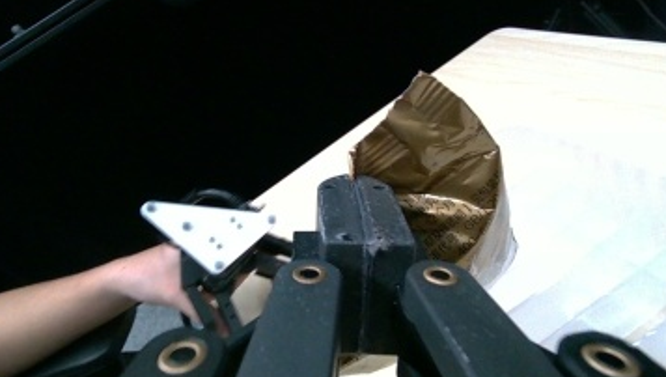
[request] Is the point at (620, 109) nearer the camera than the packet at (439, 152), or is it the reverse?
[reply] the packet at (439, 152)
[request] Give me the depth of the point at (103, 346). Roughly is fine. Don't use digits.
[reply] forty-four centimetres
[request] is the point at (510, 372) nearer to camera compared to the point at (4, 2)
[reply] yes
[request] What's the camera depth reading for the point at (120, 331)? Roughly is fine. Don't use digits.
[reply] forty-four centimetres
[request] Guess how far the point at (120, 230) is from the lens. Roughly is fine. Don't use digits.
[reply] one hundred twenty centimetres
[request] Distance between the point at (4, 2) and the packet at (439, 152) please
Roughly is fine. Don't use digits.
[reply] one hundred twelve centimetres
